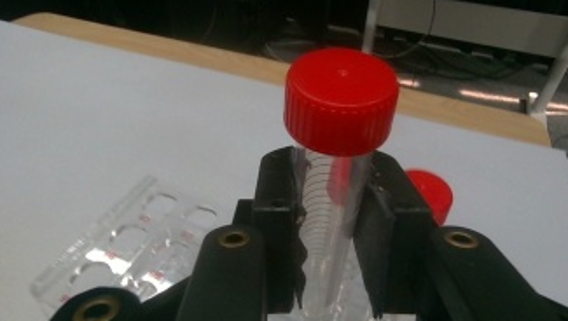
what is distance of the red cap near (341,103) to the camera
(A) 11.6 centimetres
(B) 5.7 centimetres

B

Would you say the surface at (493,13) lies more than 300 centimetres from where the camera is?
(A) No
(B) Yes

A

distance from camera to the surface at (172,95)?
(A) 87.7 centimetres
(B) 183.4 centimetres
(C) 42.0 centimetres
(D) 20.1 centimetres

C

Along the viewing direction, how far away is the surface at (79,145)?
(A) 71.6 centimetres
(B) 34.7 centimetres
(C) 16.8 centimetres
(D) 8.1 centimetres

B

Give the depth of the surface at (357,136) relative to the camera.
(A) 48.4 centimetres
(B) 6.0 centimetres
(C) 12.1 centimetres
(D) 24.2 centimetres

B

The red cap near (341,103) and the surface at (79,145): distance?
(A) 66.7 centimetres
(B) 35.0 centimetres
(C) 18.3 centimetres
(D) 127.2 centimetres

B

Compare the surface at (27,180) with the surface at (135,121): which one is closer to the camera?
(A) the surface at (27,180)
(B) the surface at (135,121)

A

